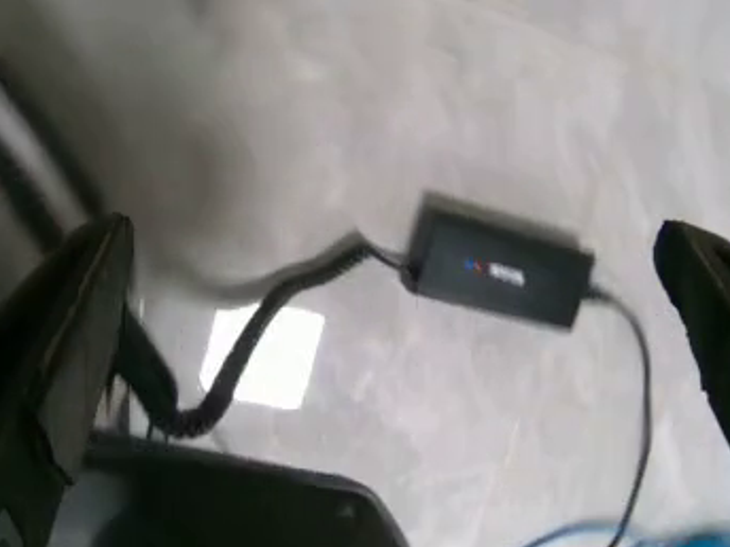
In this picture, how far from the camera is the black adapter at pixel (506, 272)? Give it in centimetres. Maybe 80.7 cm.
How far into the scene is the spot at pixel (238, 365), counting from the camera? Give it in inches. Looks like 30.7 in.
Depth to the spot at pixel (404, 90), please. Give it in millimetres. Its depth is about 758 mm.
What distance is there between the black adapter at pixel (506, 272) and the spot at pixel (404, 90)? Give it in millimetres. ~238 mm
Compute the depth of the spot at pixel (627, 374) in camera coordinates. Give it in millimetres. Depth: 898 mm.
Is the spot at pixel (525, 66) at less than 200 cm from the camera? yes
